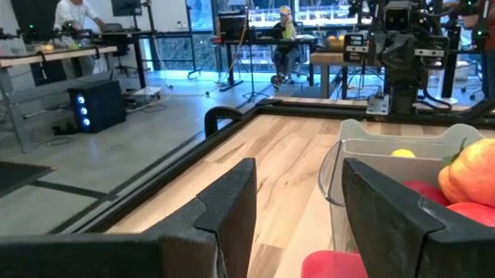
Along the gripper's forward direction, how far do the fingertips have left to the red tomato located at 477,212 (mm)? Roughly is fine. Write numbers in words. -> one hundred twenty-four millimetres
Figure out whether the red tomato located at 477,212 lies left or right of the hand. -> right
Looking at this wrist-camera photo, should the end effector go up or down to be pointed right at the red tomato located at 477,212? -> down
